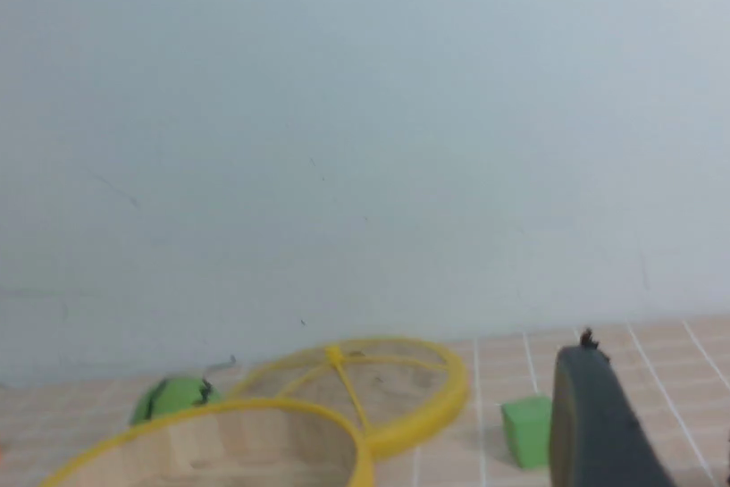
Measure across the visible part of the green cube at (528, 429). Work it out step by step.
Physical size ≈ 4.7 cm
Edge pixels: (525, 399), (532, 467)
Size in pixels = √((532 - 525)² + (467 - 399)²) = 68 px
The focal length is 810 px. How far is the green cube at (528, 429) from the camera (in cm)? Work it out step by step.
Depth = focal length · physical size / size in pixels = 810 · 4.7 / 68 = 56.0 cm
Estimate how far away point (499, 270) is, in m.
0.787
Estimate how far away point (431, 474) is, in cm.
58.0
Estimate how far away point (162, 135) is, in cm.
79.6
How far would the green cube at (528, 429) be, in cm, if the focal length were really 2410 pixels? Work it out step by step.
Depth = focal length · physical size / size in pixels = 2410 · 4.7 / 68 = 166.6 cm
